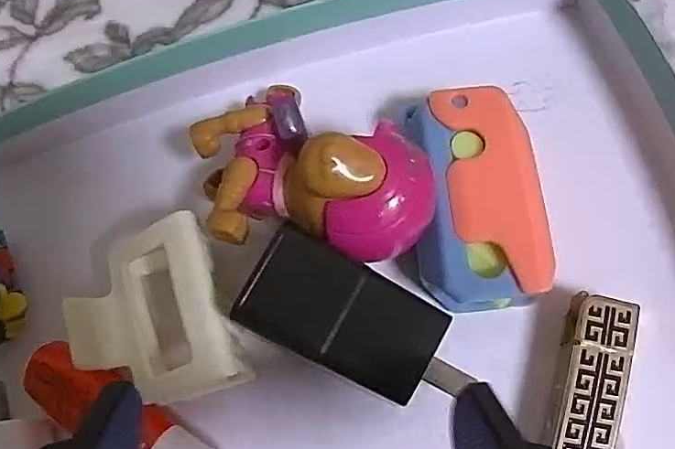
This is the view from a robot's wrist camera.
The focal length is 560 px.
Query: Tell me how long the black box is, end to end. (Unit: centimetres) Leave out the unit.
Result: 5.1
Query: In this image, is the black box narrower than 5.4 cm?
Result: yes
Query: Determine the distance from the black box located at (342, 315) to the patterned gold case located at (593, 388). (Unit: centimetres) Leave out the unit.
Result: 7.9
